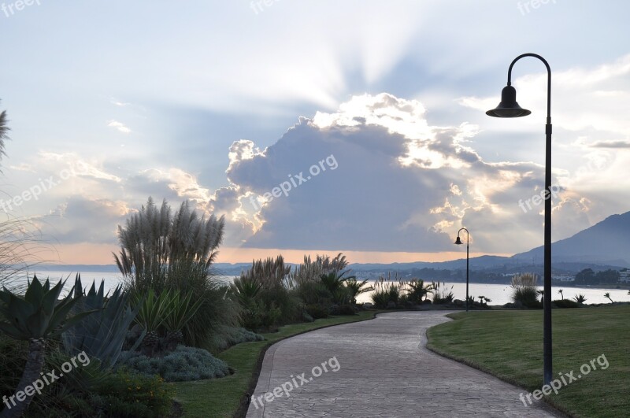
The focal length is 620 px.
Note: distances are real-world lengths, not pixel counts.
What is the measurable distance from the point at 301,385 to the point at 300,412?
2264mm

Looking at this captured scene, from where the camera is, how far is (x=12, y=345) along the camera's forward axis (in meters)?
6.60

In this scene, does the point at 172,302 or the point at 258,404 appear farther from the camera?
the point at 172,302

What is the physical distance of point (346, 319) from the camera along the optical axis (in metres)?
28.9

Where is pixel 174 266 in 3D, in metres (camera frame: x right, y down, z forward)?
(-3.19, 1.30, 14.02)

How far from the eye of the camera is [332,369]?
12961 mm

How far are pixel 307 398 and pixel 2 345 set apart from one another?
484cm

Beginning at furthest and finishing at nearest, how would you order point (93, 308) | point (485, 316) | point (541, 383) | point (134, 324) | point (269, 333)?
point (485, 316), point (269, 333), point (134, 324), point (541, 383), point (93, 308)

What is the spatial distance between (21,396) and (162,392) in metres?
2.37

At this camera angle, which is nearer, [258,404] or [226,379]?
[258,404]

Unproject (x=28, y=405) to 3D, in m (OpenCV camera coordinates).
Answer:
(-3.01, 2.07, 6.50)

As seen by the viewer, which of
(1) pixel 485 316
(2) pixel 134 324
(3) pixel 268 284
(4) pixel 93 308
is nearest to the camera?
(4) pixel 93 308

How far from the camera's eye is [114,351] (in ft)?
28.6

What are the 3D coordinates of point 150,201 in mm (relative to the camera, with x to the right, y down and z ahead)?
(-5052, -241, 18922)

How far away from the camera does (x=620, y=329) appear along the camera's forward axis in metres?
18.1

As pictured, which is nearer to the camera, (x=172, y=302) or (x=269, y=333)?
(x=172, y=302)

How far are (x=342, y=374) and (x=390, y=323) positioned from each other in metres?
15.1

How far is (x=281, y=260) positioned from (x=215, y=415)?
1800 centimetres

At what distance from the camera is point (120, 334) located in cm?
861

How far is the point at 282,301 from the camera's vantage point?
24.8 meters

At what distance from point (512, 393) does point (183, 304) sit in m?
6.55

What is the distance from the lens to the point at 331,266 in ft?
116

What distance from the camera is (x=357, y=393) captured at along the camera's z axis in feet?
33.8
